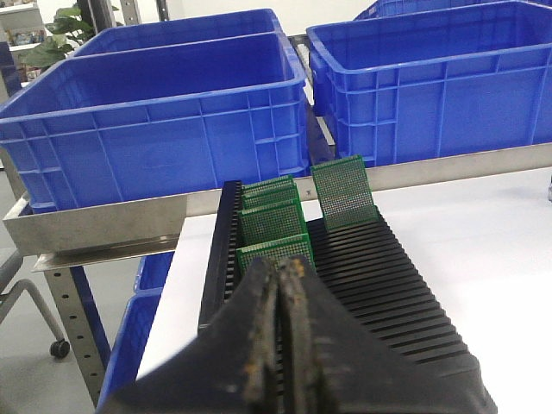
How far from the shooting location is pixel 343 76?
0.554 metres

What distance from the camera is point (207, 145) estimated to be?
586 mm

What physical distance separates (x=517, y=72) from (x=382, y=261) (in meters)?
0.359

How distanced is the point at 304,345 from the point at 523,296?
37.8 centimetres

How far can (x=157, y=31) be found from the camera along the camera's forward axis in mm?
1080

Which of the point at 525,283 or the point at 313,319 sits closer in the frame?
the point at 313,319

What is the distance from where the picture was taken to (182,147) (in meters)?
0.587

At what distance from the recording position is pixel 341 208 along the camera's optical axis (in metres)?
0.476

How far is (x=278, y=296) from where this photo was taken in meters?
0.108

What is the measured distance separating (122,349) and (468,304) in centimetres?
77.6

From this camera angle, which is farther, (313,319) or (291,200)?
(291,200)

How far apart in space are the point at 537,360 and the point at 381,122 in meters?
0.355

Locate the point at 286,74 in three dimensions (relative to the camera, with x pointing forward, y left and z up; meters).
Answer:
(0.692, -0.016, 0.185)

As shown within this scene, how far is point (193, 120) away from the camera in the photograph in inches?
22.29

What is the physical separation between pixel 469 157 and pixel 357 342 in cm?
61.3

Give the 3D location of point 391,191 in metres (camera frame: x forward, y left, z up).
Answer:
(0.614, -0.166, -0.006)

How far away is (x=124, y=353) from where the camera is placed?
0.919m

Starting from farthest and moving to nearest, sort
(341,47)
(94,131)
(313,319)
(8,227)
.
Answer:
(341,47), (8,227), (94,131), (313,319)

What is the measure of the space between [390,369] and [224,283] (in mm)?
247

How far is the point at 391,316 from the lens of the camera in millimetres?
332

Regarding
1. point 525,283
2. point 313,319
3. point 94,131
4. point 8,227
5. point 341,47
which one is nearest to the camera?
point 313,319

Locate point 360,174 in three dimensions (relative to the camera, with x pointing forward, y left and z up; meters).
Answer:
(0.473, -0.094, 0.015)

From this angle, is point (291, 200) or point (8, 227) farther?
point (8, 227)
